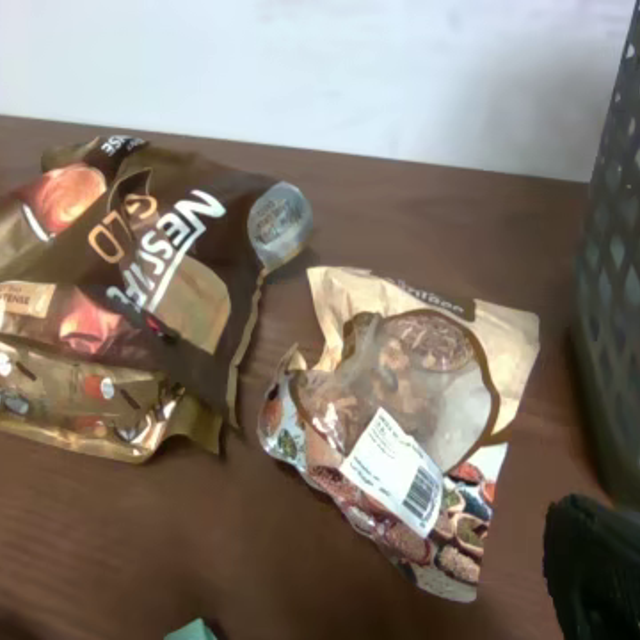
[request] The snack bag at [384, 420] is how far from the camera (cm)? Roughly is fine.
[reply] Around 28 centimetres.
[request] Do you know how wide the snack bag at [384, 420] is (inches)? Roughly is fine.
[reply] Around 5 inches.
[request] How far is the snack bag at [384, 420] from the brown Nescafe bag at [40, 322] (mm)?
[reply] Around 170 millimetres.
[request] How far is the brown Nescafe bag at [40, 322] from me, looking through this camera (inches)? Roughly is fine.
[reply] Around 11 inches.
